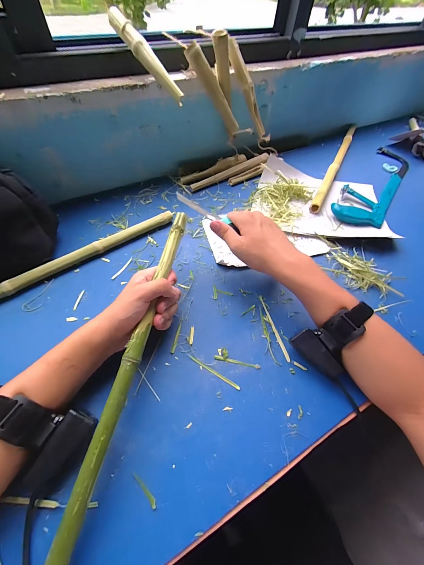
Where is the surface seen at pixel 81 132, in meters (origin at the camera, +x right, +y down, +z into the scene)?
(-0.246, -0.283, 0.450)

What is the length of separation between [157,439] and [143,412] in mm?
35

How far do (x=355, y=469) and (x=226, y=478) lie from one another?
82.7 cm

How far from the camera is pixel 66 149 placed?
1.487ft

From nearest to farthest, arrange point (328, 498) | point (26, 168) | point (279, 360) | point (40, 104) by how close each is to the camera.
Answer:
point (279, 360)
point (40, 104)
point (26, 168)
point (328, 498)

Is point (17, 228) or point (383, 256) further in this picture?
point (383, 256)

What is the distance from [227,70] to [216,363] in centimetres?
55.3

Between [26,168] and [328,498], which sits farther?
[328,498]

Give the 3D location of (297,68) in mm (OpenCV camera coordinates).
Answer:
(202, -505, 564)

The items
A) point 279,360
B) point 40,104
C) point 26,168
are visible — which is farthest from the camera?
point 26,168

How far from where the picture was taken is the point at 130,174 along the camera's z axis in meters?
0.565

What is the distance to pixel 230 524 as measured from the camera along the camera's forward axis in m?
0.496

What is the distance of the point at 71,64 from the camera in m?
0.439

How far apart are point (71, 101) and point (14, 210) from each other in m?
0.217

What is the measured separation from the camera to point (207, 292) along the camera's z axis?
403 mm

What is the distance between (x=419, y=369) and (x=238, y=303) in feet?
0.792

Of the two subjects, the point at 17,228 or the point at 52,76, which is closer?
the point at 17,228

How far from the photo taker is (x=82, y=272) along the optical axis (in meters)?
0.414

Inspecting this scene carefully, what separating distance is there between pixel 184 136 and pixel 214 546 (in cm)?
87.1

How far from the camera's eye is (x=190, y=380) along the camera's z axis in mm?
321

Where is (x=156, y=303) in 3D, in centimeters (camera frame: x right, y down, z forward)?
(-7.3, 2.8, 31.3)

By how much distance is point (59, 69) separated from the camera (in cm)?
43.4

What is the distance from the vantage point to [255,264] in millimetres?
342
